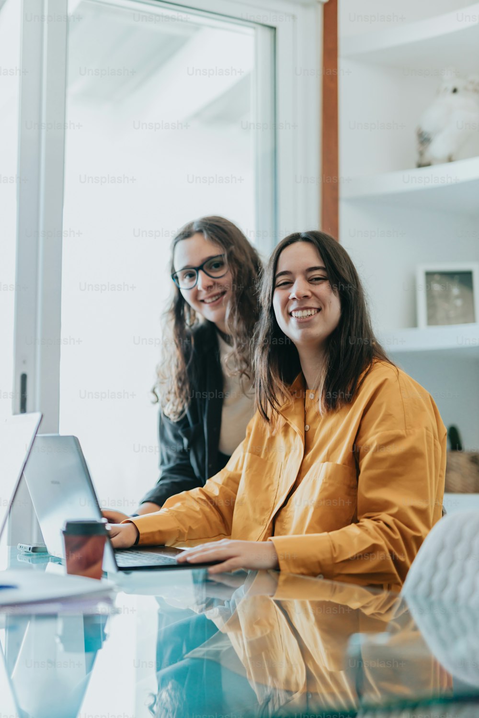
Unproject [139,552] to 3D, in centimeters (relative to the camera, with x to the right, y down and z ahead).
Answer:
(-21, 40, 147)

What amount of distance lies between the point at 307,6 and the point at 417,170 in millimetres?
821

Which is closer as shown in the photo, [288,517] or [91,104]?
[288,517]

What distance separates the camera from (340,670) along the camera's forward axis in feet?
2.34

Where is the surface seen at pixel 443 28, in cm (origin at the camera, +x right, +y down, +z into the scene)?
(73, -118, 254)

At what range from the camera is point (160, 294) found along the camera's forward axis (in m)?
2.69

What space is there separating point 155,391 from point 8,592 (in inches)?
56.6

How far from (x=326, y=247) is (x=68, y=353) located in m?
1.11

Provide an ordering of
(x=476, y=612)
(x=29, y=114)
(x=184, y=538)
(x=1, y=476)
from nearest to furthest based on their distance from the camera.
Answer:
(x=476, y=612)
(x=1, y=476)
(x=184, y=538)
(x=29, y=114)

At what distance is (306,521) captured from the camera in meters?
1.51

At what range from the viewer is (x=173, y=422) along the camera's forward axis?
2287 millimetres

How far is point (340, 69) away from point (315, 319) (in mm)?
1484

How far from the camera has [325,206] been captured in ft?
8.78

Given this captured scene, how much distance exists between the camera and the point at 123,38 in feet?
8.77

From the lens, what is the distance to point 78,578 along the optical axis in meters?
1.05

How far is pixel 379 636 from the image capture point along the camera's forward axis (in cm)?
82

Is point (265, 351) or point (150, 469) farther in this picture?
point (150, 469)

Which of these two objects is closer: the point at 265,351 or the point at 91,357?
the point at 265,351

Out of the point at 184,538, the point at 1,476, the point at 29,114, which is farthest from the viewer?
the point at 29,114

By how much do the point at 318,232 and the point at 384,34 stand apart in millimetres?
1298

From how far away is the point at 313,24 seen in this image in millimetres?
2758

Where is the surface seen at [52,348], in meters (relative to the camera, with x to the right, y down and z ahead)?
(-0.61, -0.04, 2.34)

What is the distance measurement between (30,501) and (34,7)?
64.4 inches
